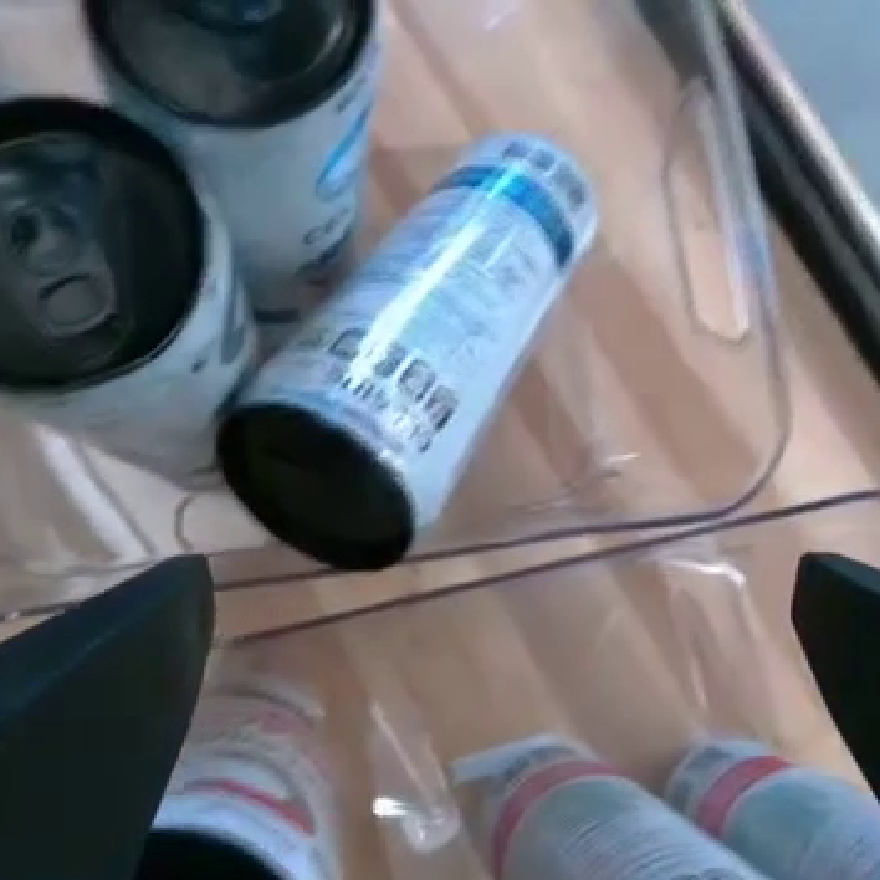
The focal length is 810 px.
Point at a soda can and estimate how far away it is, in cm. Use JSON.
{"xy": [354, 431], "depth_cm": 18.0}
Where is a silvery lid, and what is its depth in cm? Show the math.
Pixel: (232, 60)
Opposite edges: (115, 63), (354, 63)
Span in pixels = 354 - 115 = 239 px
Actual span ≈ 4.3 cm
Distance from the camera = focal length × actual span / span in pixels = 810 × 4.3 / 239 = 14.6 cm
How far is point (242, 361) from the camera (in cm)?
18.7
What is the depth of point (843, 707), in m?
0.095
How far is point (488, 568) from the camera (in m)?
0.302
